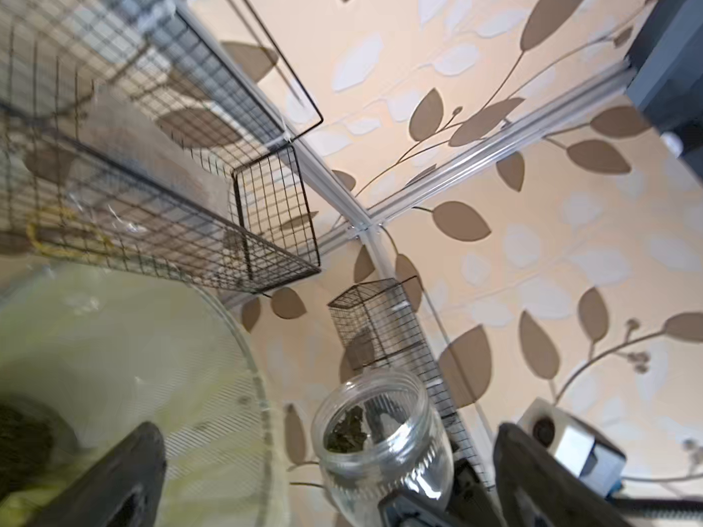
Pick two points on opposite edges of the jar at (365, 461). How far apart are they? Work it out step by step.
Actual size ≈ 8.0 cm
Endpoints: (324, 482), (441, 424)
Apparent size = sqrt((441 - 324)^2 + (482 - 424)^2) = 131 px
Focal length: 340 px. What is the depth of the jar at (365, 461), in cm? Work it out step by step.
Distance = focal length * actual size / apparent size = 340 * 8.0 / 131 = 20.8 cm
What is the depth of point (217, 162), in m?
0.405
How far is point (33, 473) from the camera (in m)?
0.371
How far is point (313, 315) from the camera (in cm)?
75.8
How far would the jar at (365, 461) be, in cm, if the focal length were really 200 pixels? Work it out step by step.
Distance = focal length * actual size / apparent size = 200 * 8.0 / 131 = 12.2 cm
